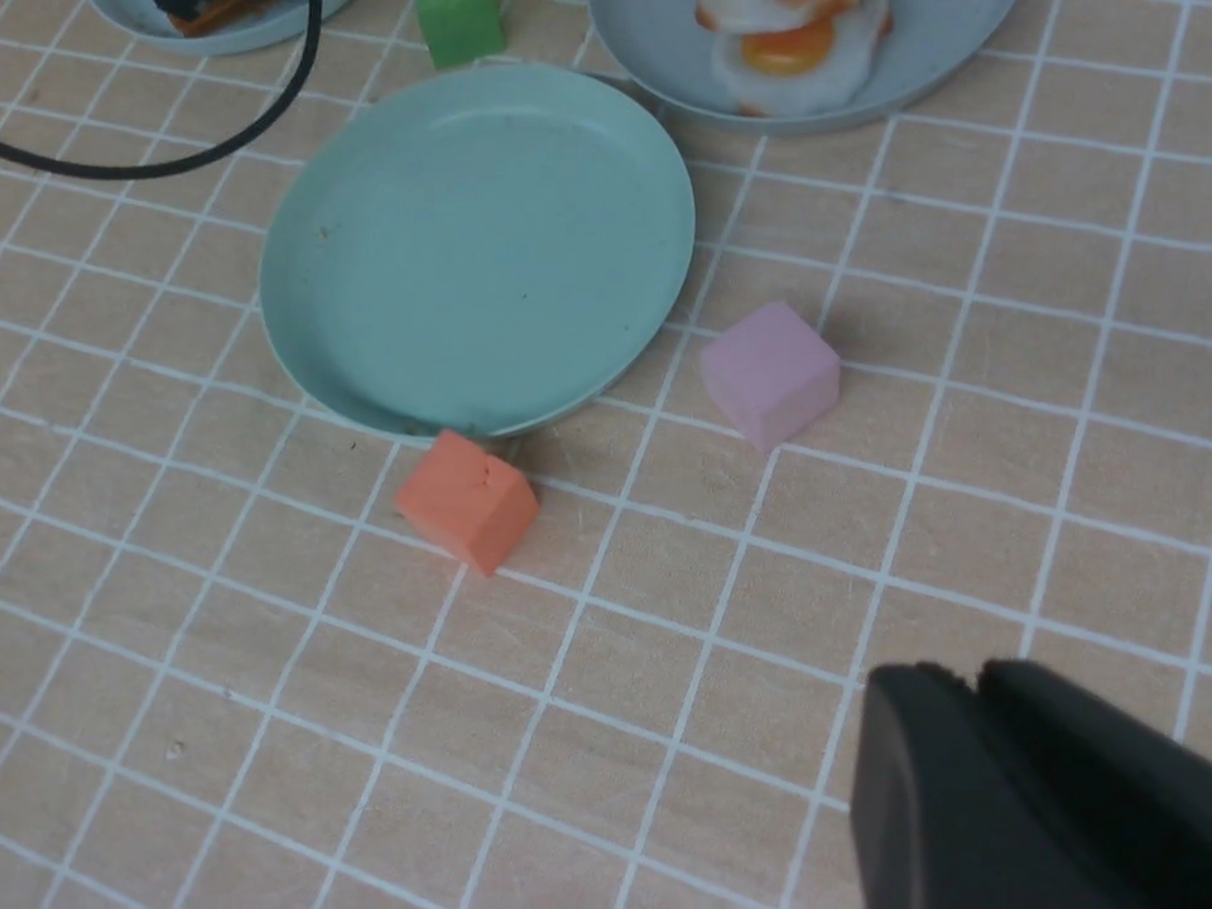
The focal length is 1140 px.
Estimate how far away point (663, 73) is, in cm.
51.0
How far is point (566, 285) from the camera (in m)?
0.477
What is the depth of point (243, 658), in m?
0.442
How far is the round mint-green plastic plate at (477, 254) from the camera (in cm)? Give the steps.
Real size ≈ 18.6 cm
Edge pixels: (264, 251), (691, 251)
Size in the image = 691 − 264 = 427 px
Distance = focal length × real size ÷ size in the image = 1140 × 18.6 ÷ 427 = 49.7 cm
